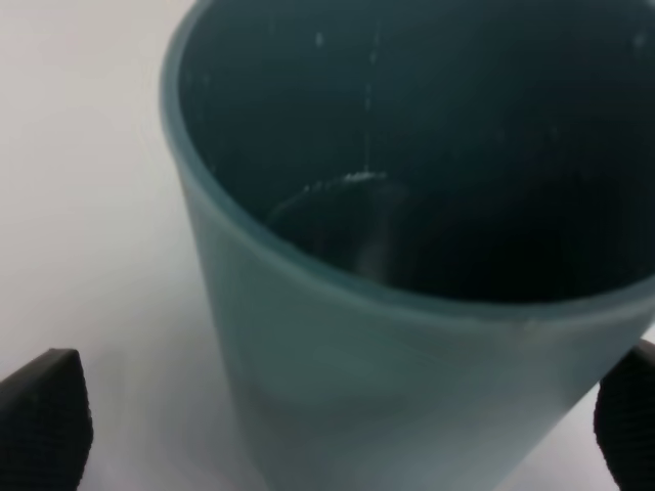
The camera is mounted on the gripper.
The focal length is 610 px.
- pixel [166, 158] minus pixel [183, 455] depth: 67 millimeters.
- pixel [157, 325] z-depth: 158 millimeters.
- larger camera distance pixel [87, 372] or pixel [68, 227]: Pixel [68, 227].
- pixel [652, 472] depth: 105 millimeters.
- distance from camera to pixel [34, 262]: 169 millimeters.
